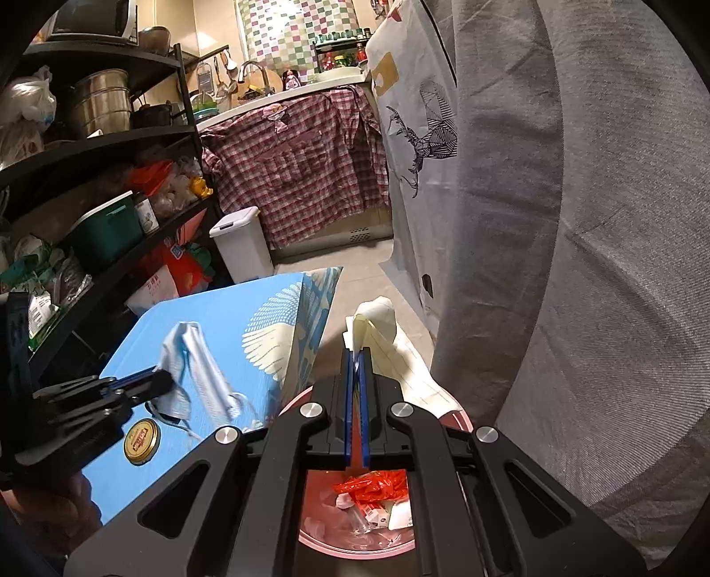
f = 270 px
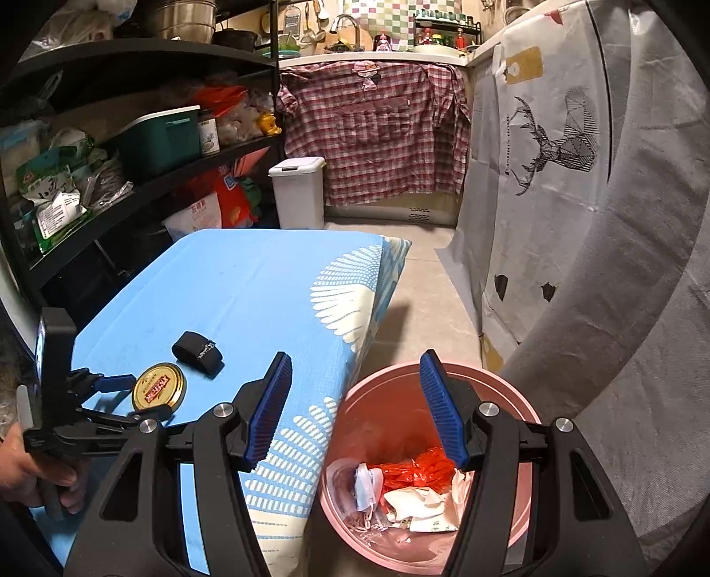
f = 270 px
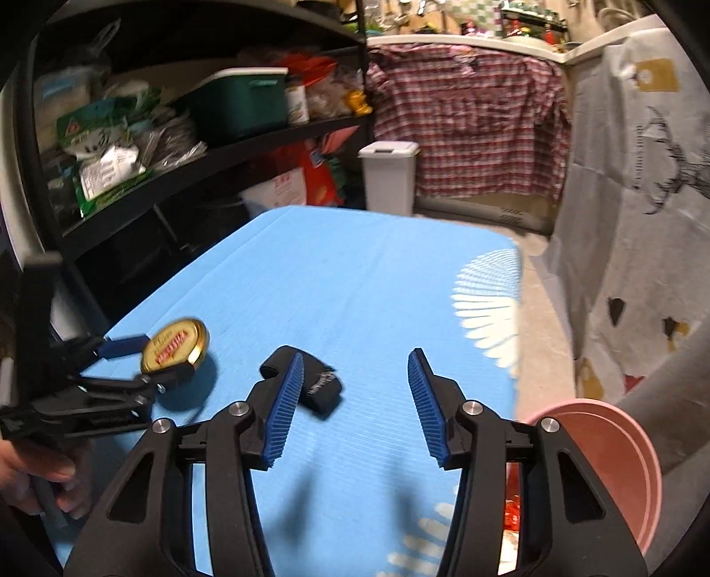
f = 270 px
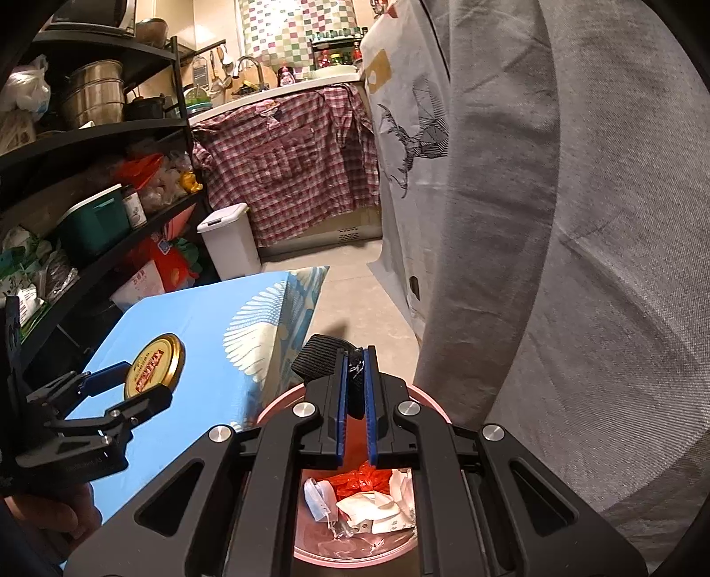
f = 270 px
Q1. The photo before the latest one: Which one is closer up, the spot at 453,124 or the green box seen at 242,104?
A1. the green box seen at 242,104

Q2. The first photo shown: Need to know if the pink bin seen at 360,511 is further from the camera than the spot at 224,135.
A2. no

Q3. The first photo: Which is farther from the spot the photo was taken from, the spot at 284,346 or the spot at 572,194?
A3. the spot at 284,346

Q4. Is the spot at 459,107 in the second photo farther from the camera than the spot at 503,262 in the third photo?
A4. yes

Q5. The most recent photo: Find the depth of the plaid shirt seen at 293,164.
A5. 1084 mm

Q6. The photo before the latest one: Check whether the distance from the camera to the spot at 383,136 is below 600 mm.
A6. no

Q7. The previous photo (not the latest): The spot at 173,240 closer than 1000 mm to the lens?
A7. yes

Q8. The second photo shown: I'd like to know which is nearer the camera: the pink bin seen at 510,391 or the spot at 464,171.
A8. the pink bin seen at 510,391

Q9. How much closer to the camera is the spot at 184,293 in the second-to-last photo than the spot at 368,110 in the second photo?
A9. 627 mm

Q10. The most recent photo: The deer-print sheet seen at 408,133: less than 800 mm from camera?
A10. yes

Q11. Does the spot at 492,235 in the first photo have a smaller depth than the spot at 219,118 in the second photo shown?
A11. yes

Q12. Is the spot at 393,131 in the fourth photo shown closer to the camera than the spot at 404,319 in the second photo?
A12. yes

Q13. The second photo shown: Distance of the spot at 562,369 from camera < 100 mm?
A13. no

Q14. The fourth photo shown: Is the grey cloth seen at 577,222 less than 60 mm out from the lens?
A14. no

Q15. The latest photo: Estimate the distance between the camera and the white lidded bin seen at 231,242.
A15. 1040 mm

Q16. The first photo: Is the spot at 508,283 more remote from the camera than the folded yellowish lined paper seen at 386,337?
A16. yes

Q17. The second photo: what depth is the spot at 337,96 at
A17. 927 mm

